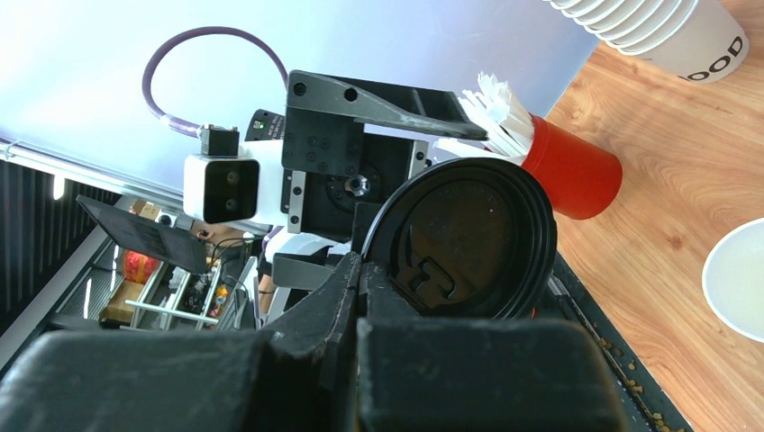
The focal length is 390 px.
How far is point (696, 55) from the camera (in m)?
0.408
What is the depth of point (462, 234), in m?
0.164
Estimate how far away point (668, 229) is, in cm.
43.5
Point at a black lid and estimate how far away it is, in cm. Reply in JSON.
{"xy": [462, 236], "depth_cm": 16.4}
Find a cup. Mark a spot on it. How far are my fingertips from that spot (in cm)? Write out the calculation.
Where the fingertips would meet: pixel (362, 260), depth ≈ 14.9 cm
Cup: pixel (733, 269), depth ≈ 28.4 cm
Ahead = object depth - fingertip depth = 28.4 - 14.9 = 13.5 cm
Right of the fingertips ≈ 27.0 cm
Down from the fingertips ≈ 2.3 cm
Total distance = √(ahead² + right² + down²) = √(13.5² + 27.0² + 2.3²) = 30.3 cm
